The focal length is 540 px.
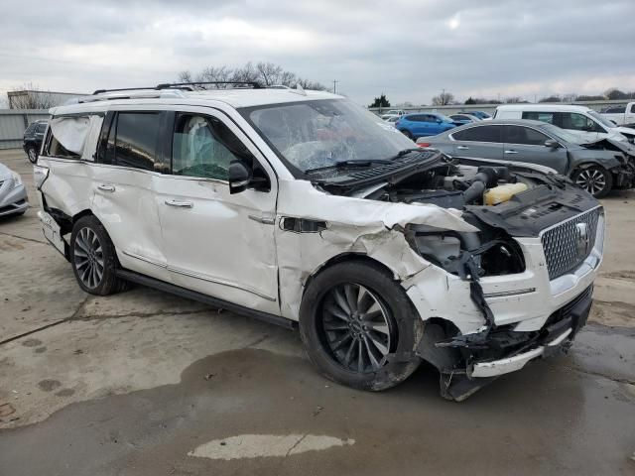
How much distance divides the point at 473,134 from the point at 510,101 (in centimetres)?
4607

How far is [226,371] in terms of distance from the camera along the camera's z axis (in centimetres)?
395

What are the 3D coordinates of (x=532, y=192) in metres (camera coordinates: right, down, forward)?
(1.51, -0.32, 3.80)

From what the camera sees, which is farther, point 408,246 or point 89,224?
point 89,224

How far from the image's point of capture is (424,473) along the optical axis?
279cm

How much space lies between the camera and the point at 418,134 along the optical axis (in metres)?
26.7

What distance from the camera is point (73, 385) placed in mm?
3846

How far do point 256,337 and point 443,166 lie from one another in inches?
82.7

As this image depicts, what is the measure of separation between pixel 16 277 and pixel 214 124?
3.86 meters

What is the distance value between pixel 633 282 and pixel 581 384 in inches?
97.9

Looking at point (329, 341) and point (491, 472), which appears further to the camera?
point (329, 341)

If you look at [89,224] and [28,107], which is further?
[28,107]

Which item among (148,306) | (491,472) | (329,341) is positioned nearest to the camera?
(491,472)

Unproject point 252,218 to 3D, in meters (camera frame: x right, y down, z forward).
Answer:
(-0.45, -0.14, 3.78)

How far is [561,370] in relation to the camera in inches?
149

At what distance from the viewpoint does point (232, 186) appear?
12.1 feet

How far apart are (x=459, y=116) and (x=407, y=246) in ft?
98.2

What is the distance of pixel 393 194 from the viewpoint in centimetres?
376

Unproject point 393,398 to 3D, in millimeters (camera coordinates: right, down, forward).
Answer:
(484, 1022, 3451)

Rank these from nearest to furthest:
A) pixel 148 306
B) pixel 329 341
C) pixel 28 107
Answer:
pixel 329 341, pixel 148 306, pixel 28 107

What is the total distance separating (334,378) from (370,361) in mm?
277

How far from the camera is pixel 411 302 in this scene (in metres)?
3.12

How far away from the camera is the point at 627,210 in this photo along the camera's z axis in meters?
9.44
